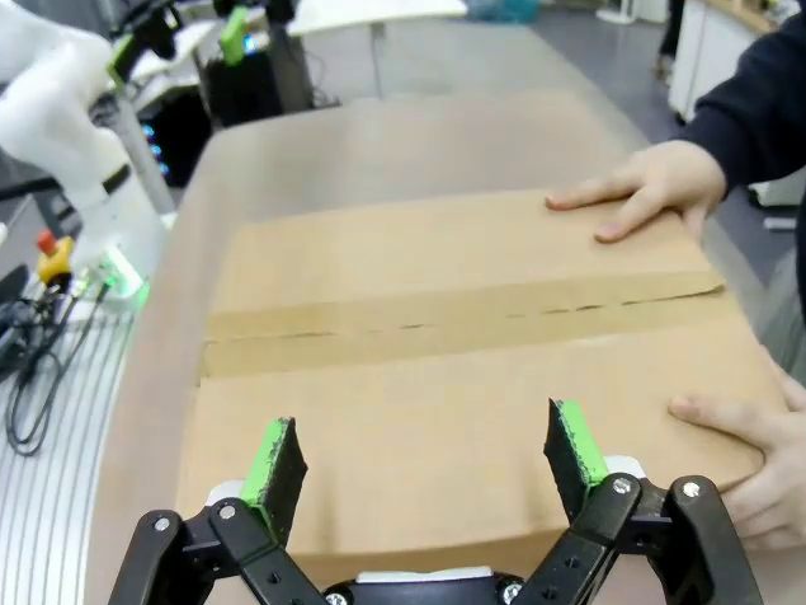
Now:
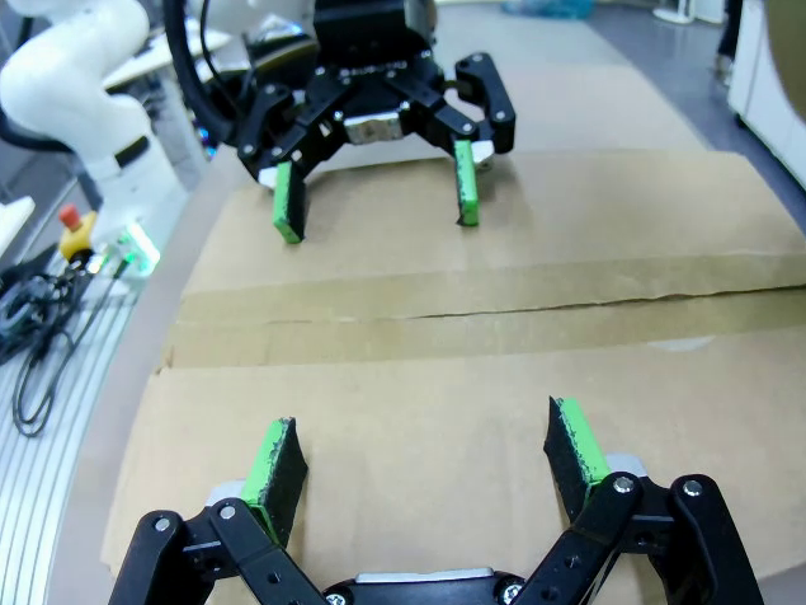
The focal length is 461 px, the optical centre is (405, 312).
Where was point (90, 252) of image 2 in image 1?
[69, 276]
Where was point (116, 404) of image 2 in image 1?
[130, 418]
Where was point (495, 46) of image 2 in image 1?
[440, 53]
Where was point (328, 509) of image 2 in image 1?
[357, 472]
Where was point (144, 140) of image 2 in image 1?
[125, 168]
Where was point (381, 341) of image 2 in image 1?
[380, 351]
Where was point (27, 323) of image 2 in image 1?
[13, 347]
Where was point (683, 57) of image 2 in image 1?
[625, 59]
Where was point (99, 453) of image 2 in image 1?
[120, 462]
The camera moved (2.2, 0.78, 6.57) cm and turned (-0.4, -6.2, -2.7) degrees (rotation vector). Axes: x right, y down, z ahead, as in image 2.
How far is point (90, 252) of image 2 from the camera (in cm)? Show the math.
Match in image 1: (69, 276)
Lens distortion: too large to triangulate
Estimated depth ≈ 66.2 cm
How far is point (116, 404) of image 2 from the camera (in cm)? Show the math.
Match in image 1: (130, 418)
Lens distortion: too large to triangulate
Estimated depth ≈ 31.2 cm
